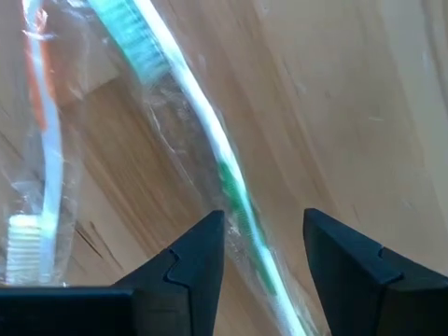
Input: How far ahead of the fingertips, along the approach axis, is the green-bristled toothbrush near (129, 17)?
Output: Estimated 12mm.
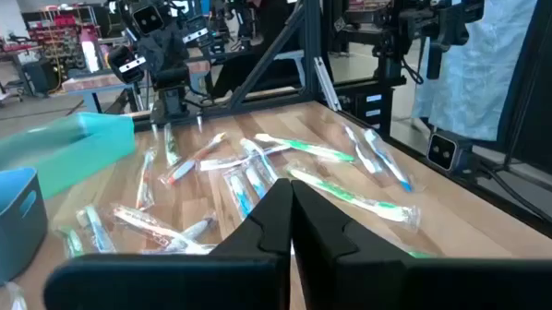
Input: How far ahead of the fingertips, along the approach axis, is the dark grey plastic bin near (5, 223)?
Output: Estimated 161mm.
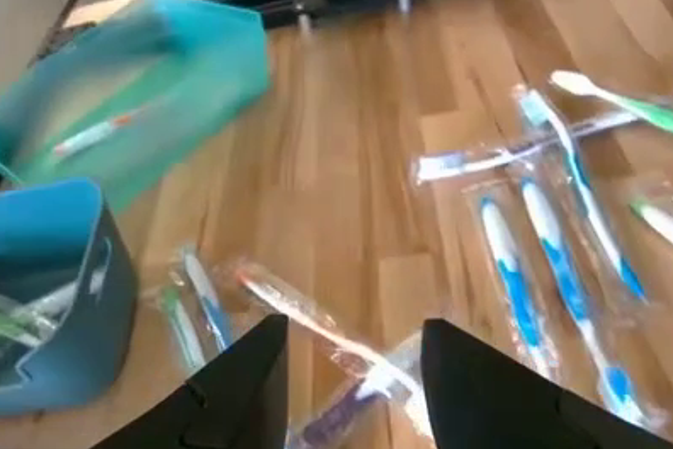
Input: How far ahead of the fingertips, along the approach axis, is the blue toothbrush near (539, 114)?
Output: Estimated 322mm.
